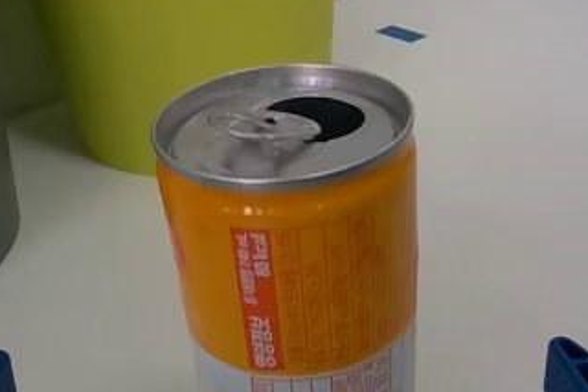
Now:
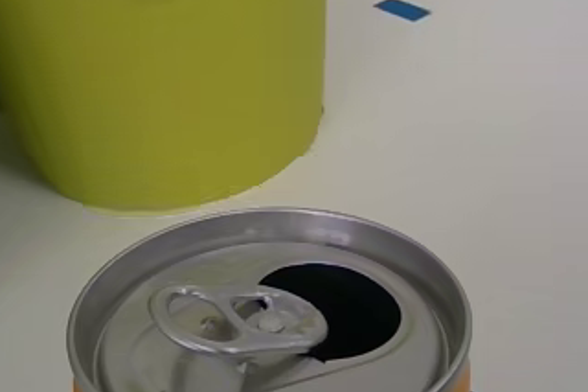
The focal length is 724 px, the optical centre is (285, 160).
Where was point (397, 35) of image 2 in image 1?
[396, 53]
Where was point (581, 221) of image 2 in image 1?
[544, 183]
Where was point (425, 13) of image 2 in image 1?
[422, 36]
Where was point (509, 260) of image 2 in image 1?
[482, 209]
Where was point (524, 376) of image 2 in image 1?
[489, 284]
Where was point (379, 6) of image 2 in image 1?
[380, 31]
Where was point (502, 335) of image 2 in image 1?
[473, 258]
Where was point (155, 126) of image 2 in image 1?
hidden
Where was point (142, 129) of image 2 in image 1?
hidden
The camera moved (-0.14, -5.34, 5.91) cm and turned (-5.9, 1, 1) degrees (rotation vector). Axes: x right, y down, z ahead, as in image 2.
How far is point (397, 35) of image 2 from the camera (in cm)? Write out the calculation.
In image 1: (396, 53)
Lens distortion: small
Without the rotation = (396, 53) rotated by (5.9, -1, -1) degrees = (383, -26)
Disparity in y = -26 - 35 = -61 px
Pixels from centre = -26 - 160 = -186 px
Depth = (focal length × move down - pixels from centre × move ahead) / disparity = (724 × (-5.34) - (-186) × 5.91) / (-61) = (-3866.16 - (-1099.26)) / (-61) = -2766.9 / (-61) = 45.4 cm
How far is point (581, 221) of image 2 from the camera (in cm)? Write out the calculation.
In image 1: (544, 183)
Lens distortion: small
Without the rotation = (544, 183) rotated by (5.9, -1, -1) degrees = (530, 104)
Disparity in y = 104 - 221 = -117 px
Pixels from centre = 104 - 160 = -56 px
Depth = (focal length × move down - pixels from centre × move ahead) / disparity = (724 × (-5.34) - (-56) × 5.91) / (-117) = (-3866.16 - (-330.96)) / (-117) = -3535.2 / (-117) = 30.2 cm
